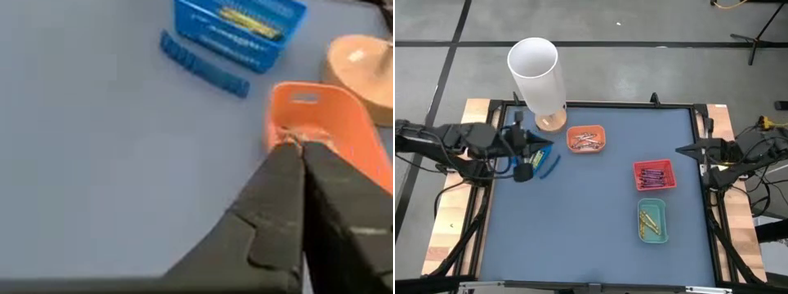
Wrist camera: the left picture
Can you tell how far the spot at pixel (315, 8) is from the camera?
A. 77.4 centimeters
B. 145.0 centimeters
A.
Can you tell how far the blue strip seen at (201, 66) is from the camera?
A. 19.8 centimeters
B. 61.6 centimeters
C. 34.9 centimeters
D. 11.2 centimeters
B.
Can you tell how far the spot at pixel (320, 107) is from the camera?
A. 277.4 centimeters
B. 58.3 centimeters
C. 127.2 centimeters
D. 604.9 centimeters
B.
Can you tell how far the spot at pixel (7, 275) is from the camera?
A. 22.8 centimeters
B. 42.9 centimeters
B.
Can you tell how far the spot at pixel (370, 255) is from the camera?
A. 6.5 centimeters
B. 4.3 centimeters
A.
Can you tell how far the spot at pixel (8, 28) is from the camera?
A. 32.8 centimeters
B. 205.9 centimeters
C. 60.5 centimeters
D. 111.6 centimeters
C.
